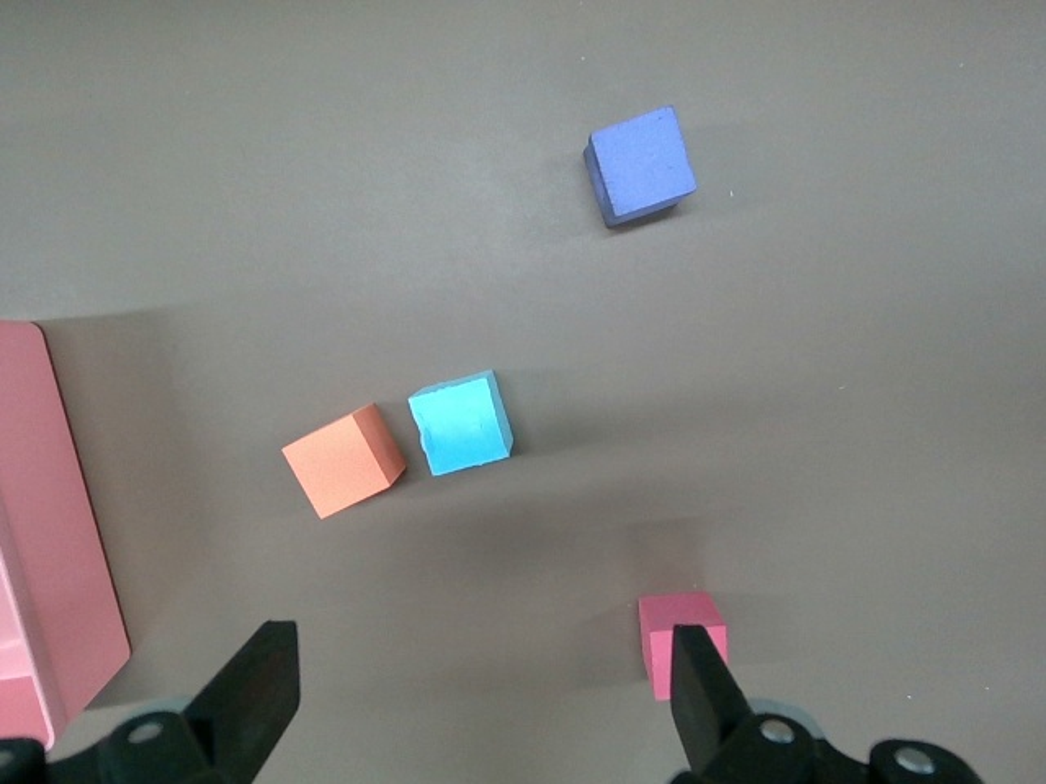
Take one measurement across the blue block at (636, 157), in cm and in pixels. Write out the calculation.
Physical size: about 6.2 cm
Opposite edges: (624, 121), (654, 211)
Size in pixels = sqrt((654 - 624)^2 + (211 - 121)^2) = 95 px
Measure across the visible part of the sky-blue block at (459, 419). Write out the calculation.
Physical size: about 6.3 cm
Opposite edges: (449, 381), (473, 465)
Size in pixels = sqrt((473 - 449)^2 + (465 - 381)^2) = 87 px
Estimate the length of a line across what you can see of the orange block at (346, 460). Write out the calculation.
Physical size: about 5.8 cm
Opposite edges: (328, 425), (364, 496)
Size in pixels = sqrt((364 - 328)^2 + (496 - 425)^2) = 80 px
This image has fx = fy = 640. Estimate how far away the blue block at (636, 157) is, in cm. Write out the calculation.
Distance = focal length * physical size / size in pixels = 640 * 6.2 / 95 = 41.8 cm
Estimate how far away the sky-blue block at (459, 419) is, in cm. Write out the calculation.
Distance = focal length * physical size / size in pixels = 640 * 6.3 / 87 = 46.3 cm
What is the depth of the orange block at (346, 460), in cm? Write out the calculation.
Distance = focal length * physical size / size in pixels = 640 * 5.8 / 80 = 46.4 cm
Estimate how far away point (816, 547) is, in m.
0.530
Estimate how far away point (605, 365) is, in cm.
50.8
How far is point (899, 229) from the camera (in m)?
0.488
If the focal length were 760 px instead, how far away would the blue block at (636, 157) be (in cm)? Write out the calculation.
Distance = focal length * physical size / size in pixels = 760 * 6.2 / 95 = 49.6 cm
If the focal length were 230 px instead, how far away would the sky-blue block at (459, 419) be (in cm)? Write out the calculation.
Distance = focal length * physical size / size in pixels = 230 * 6.3 / 87 = 16.7 cm
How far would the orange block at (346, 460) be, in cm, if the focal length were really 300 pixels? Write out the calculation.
Distance = focal length * physical size / size in pixels = 300 * 5.8 / 80 = 21.8 cm
